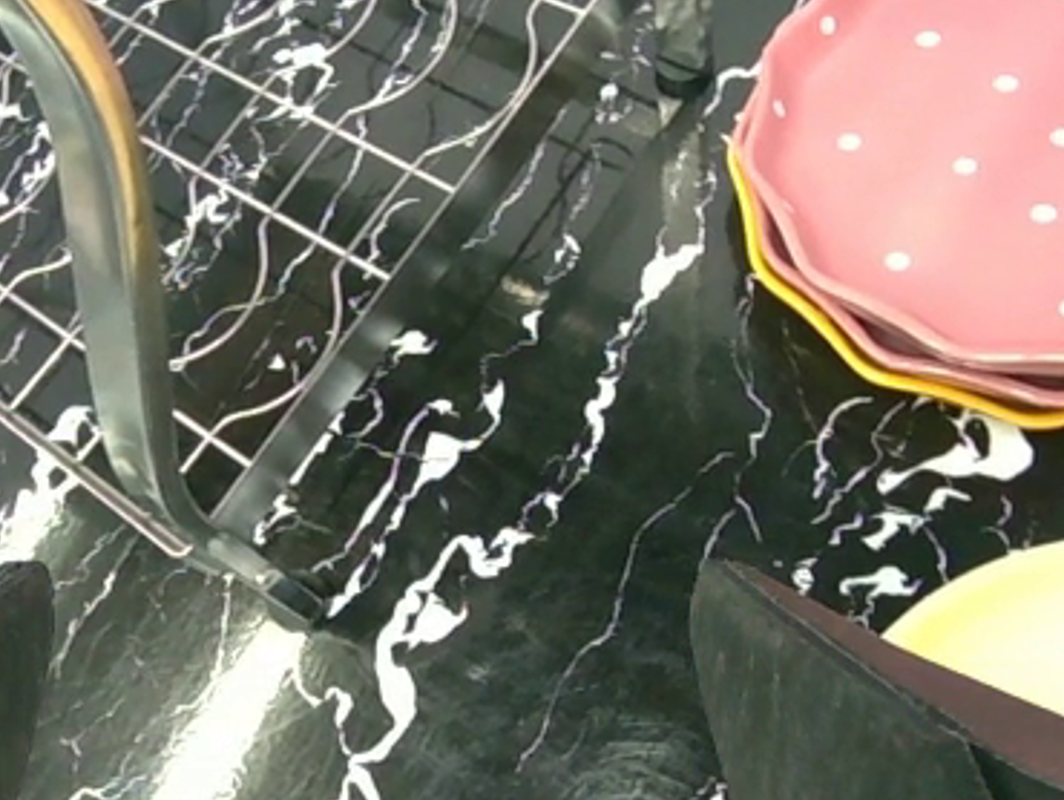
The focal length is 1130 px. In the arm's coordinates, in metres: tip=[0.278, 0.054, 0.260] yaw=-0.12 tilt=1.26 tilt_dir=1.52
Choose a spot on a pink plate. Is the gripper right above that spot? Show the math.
Pink plate: pixel (1013, 145)
Where the gripper would land: (553, 773)
Offset right in the picture ≈ 0.164 m
Offset up in the picture ≈ 0.183 m
Picture right, in the arm's axes = (cos(yaw), sin(yaw)) = (cos(-0.12), sin(-0.12)) = (0.993, -0.120)
Picture up, in the arm's axes = (-sin(yaw), cos(yaw)) = (0.120, 0.993)
Move = offset right · picture right + offset up · picture up = 0.164 · (0.993, -0.120) + 0.183 · (0.120, 0.993) = (0.185, 0.162) m
Goal = tip + move = (0.278, 0.054) + (0.185, 0.162) = (0.463, 0.216) m
Distance to move = √(0.185² + 0.162²) = 0.246 m
Lined up (within 0.02 m)? 0.246 ≥ 0.02, so no
